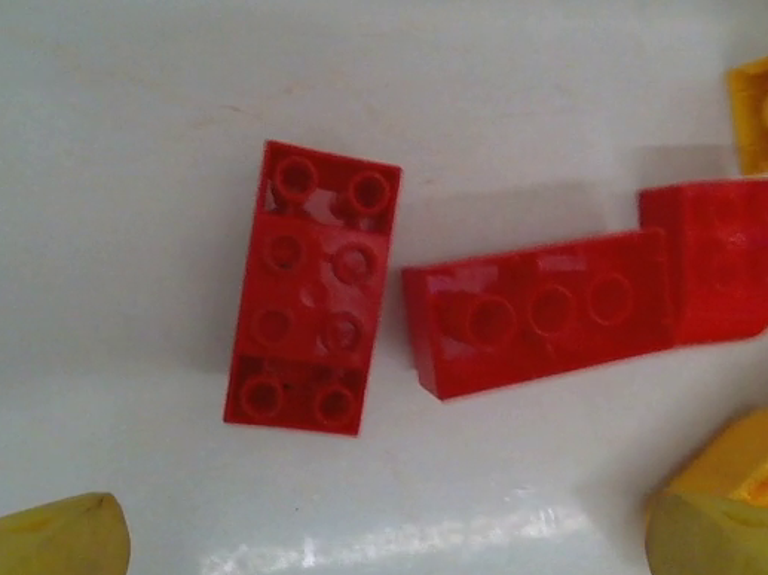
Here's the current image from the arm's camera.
Q: Is the red oblong brick @ x=545, y=311 closer to the image's left edge than to its right edge?
A: no
Q: If a tape measure were stretched from the red oblong brick @ x=545, y=311 to the red eight-stud brick @ x=312, y=288, which way would it unroll in the image, right or left?
A: left
